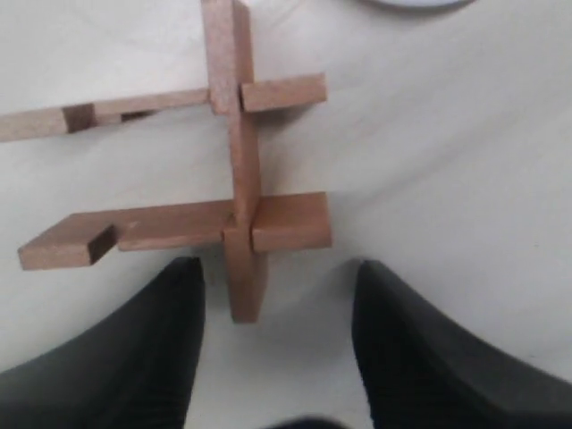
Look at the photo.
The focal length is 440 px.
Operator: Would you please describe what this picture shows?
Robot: A reddish-brown structure of interlocking wooden-looking pieces lies on a pale surface, with two dark gripper fingers close to it.
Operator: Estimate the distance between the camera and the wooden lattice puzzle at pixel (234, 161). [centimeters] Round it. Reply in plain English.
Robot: 10 centimeters or so.
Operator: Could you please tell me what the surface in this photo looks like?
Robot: It is a plain, pale, off-white surface.
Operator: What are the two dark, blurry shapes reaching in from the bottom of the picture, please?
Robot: The gripper's fingers
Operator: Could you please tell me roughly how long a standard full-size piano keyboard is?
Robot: About 1.2 metres
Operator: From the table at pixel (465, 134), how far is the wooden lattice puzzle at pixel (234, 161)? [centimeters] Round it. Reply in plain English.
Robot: Just about 6 centimeters.
